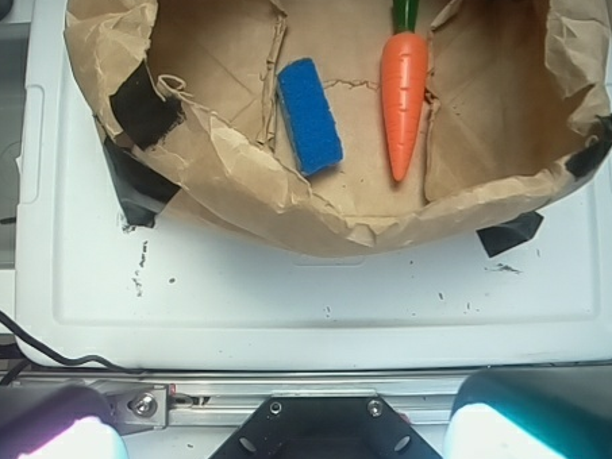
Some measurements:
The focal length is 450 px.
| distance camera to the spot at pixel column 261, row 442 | 247 mm |
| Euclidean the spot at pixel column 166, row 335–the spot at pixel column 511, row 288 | 224 mm |
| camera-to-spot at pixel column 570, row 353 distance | 290 mm |
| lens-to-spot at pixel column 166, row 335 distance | 274 mm |
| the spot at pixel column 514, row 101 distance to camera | 304 mm |
